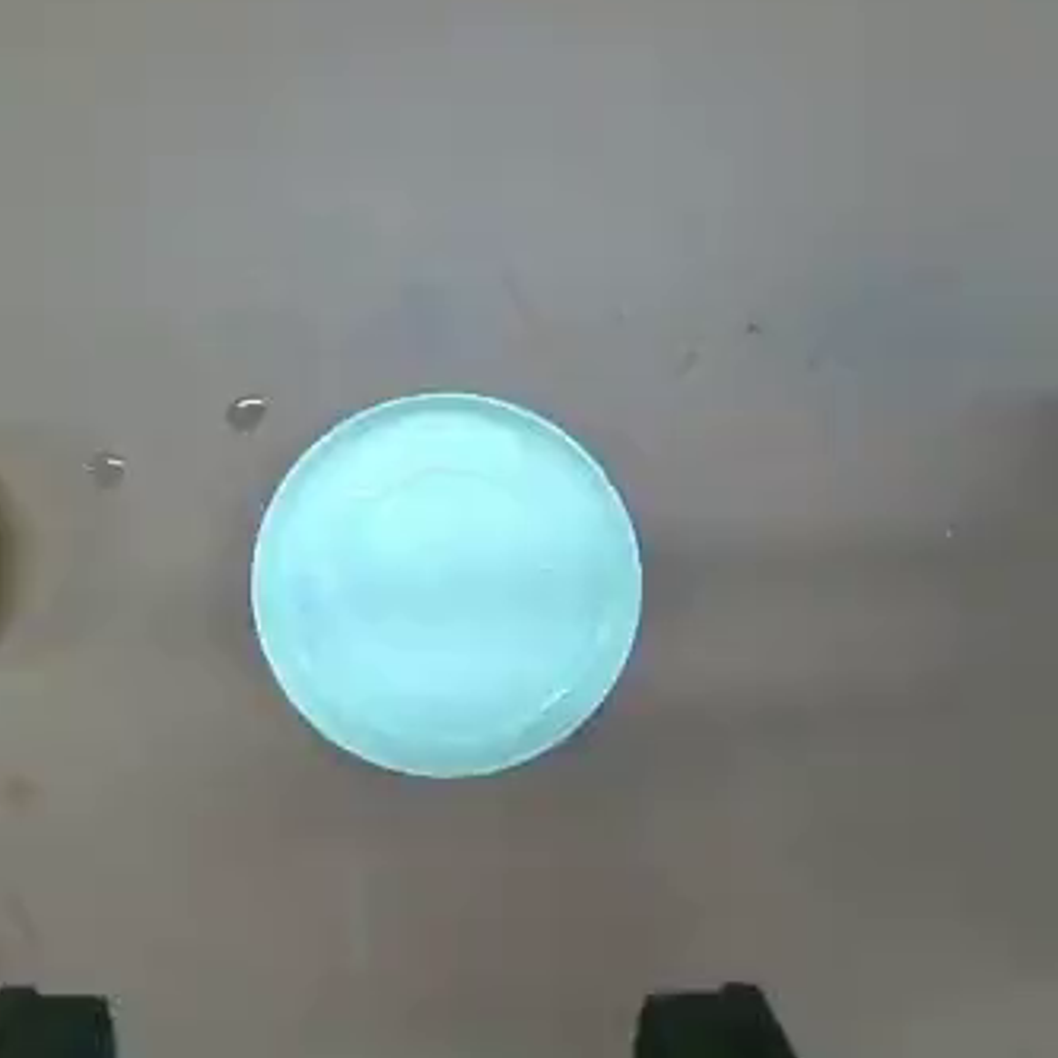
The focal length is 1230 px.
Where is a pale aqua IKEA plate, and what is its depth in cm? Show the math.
Location: (446, 557)
Edge pixels: (252, 586), (640, 586)
Apparent size = 640 - 252 = 388 px
Real size ≈ 18.4 cm
Distance = focal length * real size / apparent size = 1230 * 18.4 / 388 = 58.3 cm
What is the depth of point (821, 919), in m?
0.635
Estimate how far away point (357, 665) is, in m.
0.606
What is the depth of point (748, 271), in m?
0.571
